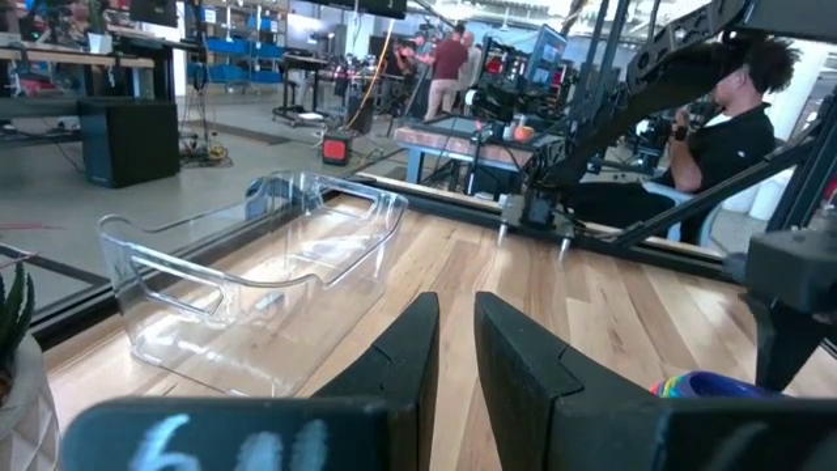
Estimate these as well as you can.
Ignoring sideways offset, the basket at pixel <242, 306> is ahead of the fingertips along the gripper's axis by fifteen centimetres.
In the photo, the white patterned pot at pixel <30, 433> is found to the left of the gripper.
The TCP, moving up or down in the tool frame to center on the white patterned pot at pixel <30, 433>, needs to go five centimetres down.
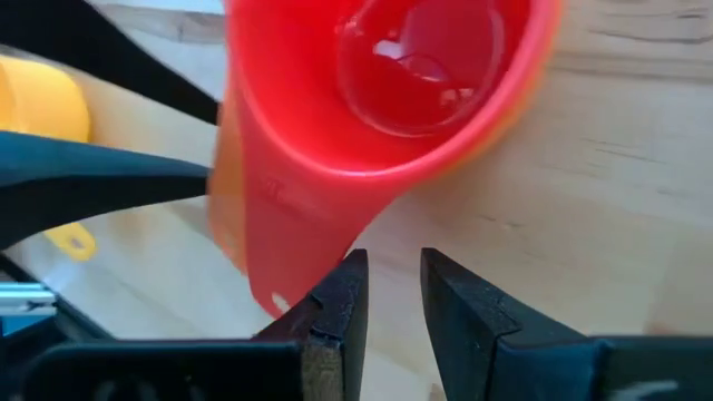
Ignoring sideways offset, the red cup at pixel <380, 87> is ahead of the fingertips along the gripper's axis by four centimetres.
In the photo, the yellow cup at pixel <42, 105> is found to the left of the gripper.
The TCP, moving up or down in the tool frame to center on the yellow cup at pixel <42, 105>, needs to go three centimetres up.
